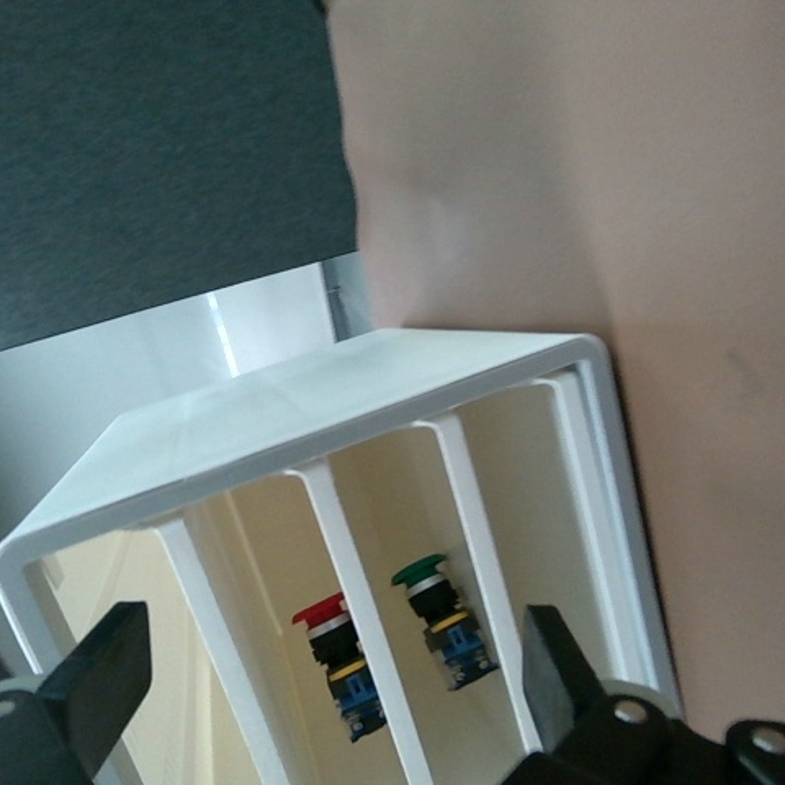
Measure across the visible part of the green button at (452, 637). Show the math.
Physical size: about 7.6 cm
Endpoints: (415, 563), (474, 680)
Size in pixels = sqrt((474 - 415)^2 + (680 - 563)^2) = 131 px
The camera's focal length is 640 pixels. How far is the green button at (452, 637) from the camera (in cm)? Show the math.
Depth = focal length * physical size / size in pixels = 640 * 7.6 / 131 = 37.1 cm
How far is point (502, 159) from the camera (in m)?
0.360
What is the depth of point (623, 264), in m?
0.287
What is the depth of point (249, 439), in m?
0.303
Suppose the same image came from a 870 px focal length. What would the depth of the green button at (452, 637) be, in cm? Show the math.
Depth = focal length * physical size / size in pixels = 870 * 7.6 / 131 = 50.5 cm
